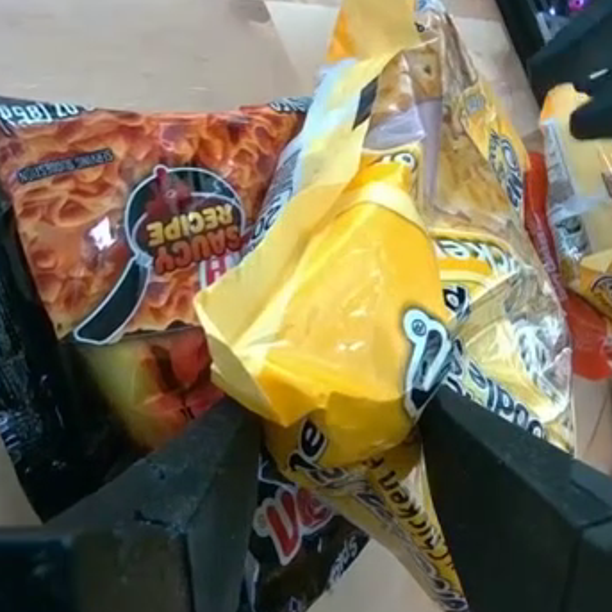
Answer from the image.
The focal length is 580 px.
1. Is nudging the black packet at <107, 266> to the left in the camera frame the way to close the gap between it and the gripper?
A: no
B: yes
A
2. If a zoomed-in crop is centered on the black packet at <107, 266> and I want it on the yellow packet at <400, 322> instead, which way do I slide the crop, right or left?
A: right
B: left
A
